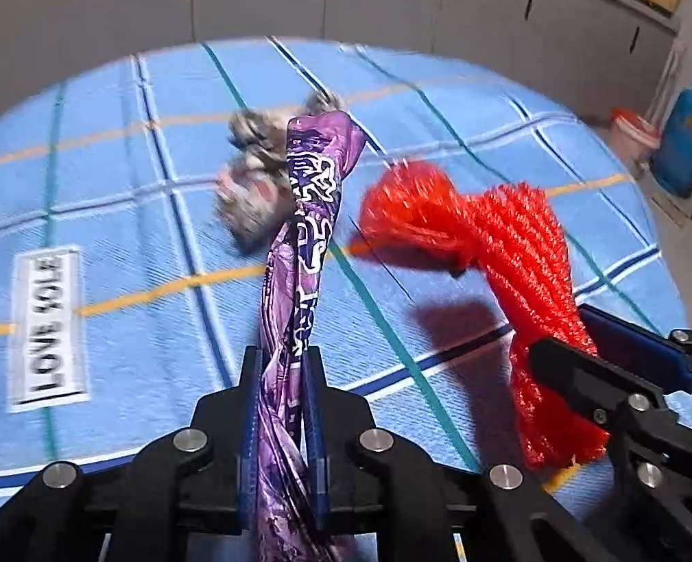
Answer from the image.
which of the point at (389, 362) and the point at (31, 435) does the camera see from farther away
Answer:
the point at (389, 362)
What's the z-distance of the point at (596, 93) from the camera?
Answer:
173.2 cm
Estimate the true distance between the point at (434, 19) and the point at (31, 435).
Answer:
158.9 cm
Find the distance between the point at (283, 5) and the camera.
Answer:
111.4 cm
